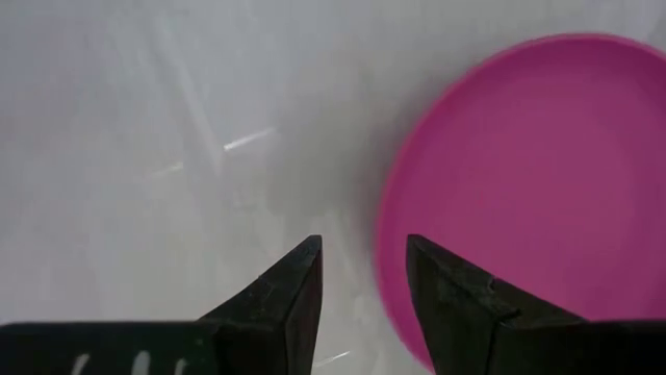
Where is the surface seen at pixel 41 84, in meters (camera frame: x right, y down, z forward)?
(-0.146, -0.053, 0.165)

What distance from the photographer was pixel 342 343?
209 mm

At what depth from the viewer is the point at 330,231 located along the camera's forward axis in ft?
0.64

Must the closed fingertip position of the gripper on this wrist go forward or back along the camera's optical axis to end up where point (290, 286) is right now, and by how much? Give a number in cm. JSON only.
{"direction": "back", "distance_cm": 4.2}

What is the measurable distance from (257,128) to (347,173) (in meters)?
0.05

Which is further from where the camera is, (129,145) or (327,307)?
(327,307)

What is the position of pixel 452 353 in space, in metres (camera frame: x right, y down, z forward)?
(0.026, 0.036, 0.074)

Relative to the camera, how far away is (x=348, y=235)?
0.20 m

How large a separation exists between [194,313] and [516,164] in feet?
0.67

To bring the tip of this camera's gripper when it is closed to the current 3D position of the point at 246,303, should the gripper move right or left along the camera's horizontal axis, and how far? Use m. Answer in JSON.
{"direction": "left", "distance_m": 0.027}

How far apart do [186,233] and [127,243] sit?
0.106ft

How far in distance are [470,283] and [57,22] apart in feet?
0.69

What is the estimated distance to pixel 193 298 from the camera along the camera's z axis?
193mm

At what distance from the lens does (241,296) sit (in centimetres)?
6.5

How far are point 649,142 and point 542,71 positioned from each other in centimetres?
7.5

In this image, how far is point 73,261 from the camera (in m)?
0.18

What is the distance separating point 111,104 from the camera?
0.556 ft

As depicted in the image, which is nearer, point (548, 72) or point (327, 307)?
point (548, 72)

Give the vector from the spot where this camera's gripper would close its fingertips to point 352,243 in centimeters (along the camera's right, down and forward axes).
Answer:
(0.0, 1.1, 8.7)

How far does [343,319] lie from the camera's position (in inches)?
8.09

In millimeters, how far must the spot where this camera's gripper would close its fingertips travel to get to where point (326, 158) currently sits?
86

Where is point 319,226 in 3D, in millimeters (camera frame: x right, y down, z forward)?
(-9, 20, 193)

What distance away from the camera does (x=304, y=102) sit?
0.18m

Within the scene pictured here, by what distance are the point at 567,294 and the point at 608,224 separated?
1.91 inches
